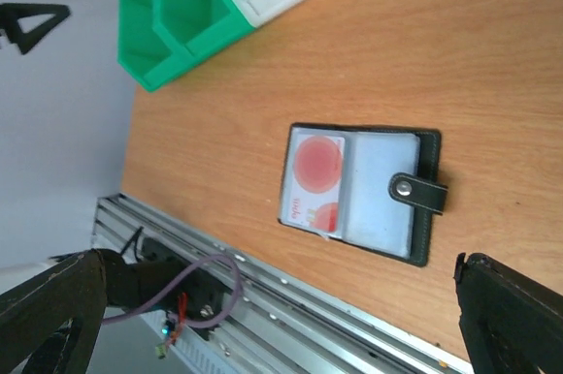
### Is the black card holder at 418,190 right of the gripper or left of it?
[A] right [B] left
A

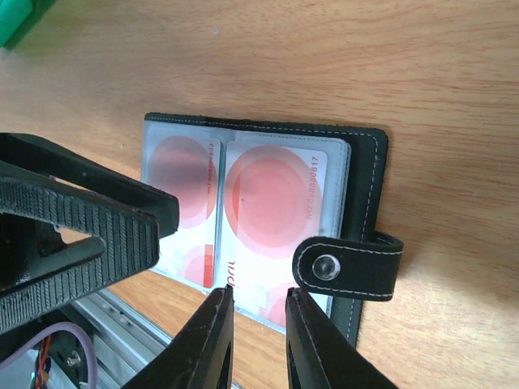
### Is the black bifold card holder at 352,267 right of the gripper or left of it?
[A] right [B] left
A

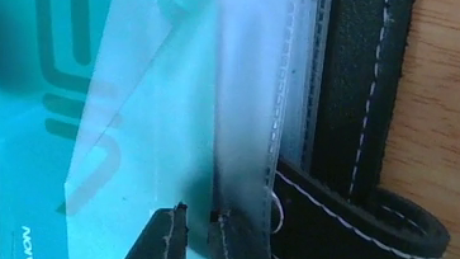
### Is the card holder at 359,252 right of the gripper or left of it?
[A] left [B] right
B

